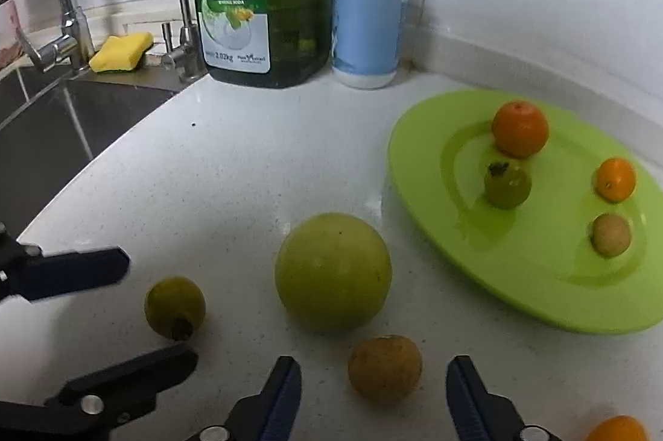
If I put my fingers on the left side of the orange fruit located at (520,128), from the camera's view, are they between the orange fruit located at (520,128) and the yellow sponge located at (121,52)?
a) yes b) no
a) yes

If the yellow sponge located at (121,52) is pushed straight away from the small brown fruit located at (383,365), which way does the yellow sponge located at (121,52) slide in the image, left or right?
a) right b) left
b) left

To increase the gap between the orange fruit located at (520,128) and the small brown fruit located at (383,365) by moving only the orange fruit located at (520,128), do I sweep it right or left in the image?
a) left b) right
b) right

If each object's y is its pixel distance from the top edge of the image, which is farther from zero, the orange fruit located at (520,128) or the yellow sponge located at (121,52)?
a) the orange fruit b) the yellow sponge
a) the orange fruit

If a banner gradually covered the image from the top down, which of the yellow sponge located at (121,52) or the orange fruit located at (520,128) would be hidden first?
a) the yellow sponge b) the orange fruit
a) the yellow sponge

